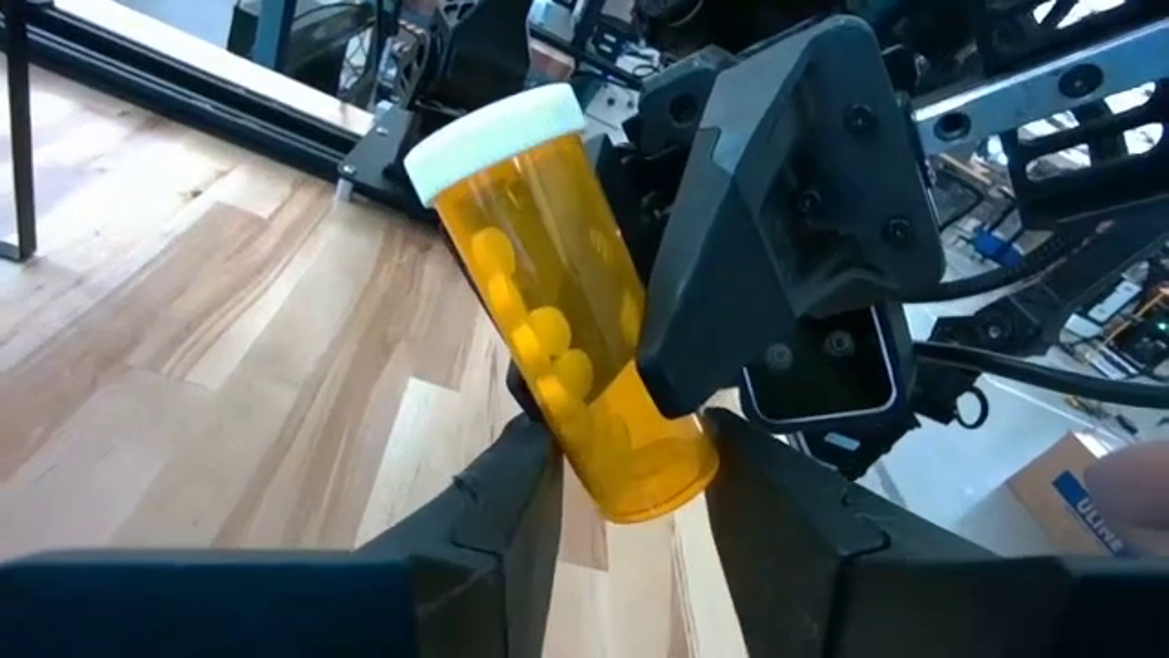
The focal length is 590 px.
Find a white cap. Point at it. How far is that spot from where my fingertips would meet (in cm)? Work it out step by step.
Where the fingertips would meet: pixel (643, 437), depth ≈ 11.0 cm
White cap: pixel (537, 116), depth ≈ 8.1 cm
Ahead = object depth - fingertip depth = 8.1 - 11.0 = -2.9 cm
Right of the fingertips ≈ -1.7 cm
Down from the fingertips ≈ -4.9 cm
Total distance = √(ahead² + right² + down²) = √((-2.9)² + (-1.7)² + (-4.9)²) = 5.9 cm
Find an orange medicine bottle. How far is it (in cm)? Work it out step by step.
Position in the image: (501, 170)
Edge pixels: (480, 110), (662, 512)
Span in the image = √((662 - 480)² + (512 - 110)²) = 441 px
Real span ≈ 6.5 cm
Distance from the camera = focal length · real span / span in the image = 590 · 6.5 / 441 = 8.7 cm
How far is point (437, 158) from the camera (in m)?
0.080
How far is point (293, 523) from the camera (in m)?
0.263
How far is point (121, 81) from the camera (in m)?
0.455
